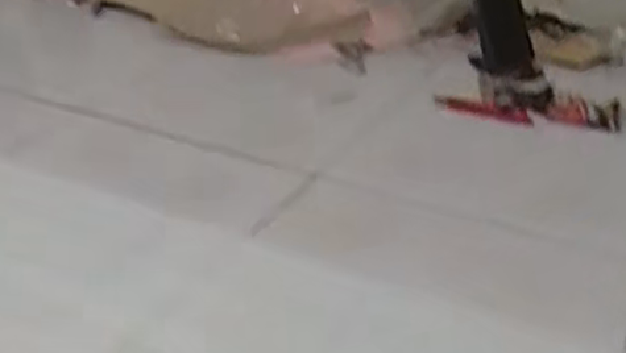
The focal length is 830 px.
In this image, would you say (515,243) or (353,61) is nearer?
(515,243)

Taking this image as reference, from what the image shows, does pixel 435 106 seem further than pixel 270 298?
Yes

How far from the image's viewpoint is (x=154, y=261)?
91.3cm

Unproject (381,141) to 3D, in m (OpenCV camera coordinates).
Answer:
(0.095, -0.049, 1.181)

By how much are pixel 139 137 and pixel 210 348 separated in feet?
1.494

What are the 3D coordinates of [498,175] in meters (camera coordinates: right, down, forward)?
(0.232, -0.002, 1.080)

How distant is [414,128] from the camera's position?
1.196 meters

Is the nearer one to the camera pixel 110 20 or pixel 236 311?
pixel 236 311

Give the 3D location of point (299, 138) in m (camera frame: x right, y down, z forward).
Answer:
(-0.019, -0.053, 1.166)

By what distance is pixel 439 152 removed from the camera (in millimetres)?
1148

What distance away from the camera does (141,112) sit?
122.7 cm

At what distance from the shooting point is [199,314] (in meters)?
0.915

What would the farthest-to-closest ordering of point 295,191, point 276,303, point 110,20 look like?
point 110,20 > point 295,191 > point 276,303

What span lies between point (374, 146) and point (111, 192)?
37.0 cm

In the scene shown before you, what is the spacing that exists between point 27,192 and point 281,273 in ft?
1.211

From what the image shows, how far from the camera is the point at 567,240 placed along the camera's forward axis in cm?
97.9

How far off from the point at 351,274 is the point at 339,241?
0.043 m

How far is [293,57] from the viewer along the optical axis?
4.867 ft

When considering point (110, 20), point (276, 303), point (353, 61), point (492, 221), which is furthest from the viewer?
point (110, 20)

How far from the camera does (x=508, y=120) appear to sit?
49.71 inches

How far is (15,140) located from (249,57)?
490mm

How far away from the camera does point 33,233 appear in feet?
3.255

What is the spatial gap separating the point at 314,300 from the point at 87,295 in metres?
0.261
